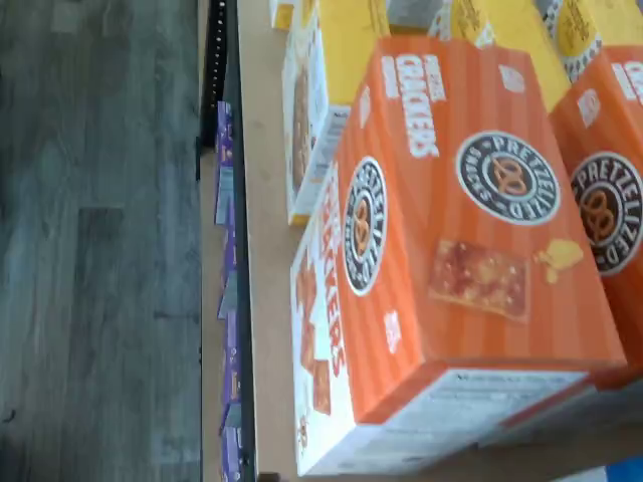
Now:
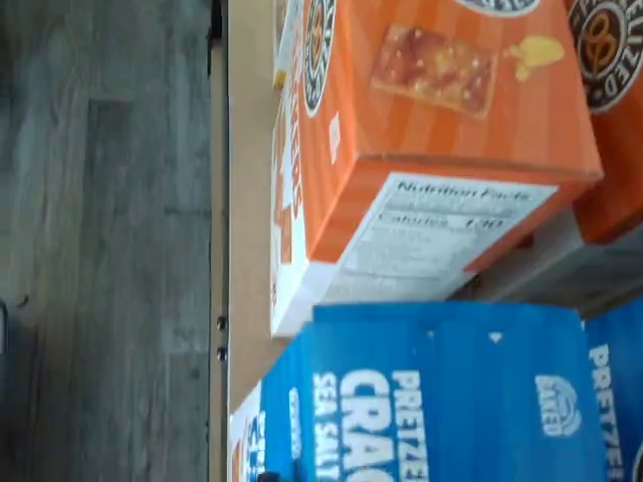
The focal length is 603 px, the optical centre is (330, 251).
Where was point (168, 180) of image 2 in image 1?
[157, 284]
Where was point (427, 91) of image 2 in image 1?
[476, 299]
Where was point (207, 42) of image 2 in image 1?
[196, 151]
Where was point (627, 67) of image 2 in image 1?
[626, 241]
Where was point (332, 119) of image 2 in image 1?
[388, 313]
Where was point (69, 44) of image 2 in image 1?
[61, 156]
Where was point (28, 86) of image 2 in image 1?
[20, 197]
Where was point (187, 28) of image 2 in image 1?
[175, 138]
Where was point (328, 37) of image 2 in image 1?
[377, 237]
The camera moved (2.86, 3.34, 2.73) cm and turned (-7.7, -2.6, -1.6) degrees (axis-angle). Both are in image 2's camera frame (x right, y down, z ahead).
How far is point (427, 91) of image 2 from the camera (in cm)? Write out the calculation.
Same point in image 1: (476, 299)
Lens distortion: small
Without the rotation = (476, 299) rotated by (7.7, 2.6, 1.6) degrees = (505, 222)
Parallax in y = 222 - 91 = 131 px
Pixels from centre = 222 - 251 = -29 px
Depth = (focal length * move down - pixels from centre * move ahead) / parallax = (603 * 3.34 - (-29) * 2.73) / 131 = (2014.02 - (-79.17)) / 131 = 2093.19 / 131 = 16.0 cm
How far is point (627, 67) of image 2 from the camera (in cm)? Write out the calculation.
Same point in image 1: (626, 241)
Lens distortion: small
Without the rotation = (626, 241) rotated by (7.7, 2.6, 1.6) degrees = (665, 167)
Parallax in y = 167 - 67 = 100 px
Pixels from centre = 167 - 251 = -84 px
Depth = (focal length * move down - pixels from centre * move ahead) / parallax = (603 * 3.34 - (-84) * 2.73) / 100 = (2014.02 - (-229.32)) / 100 = 2243.34 / 100 = 22.4 cm
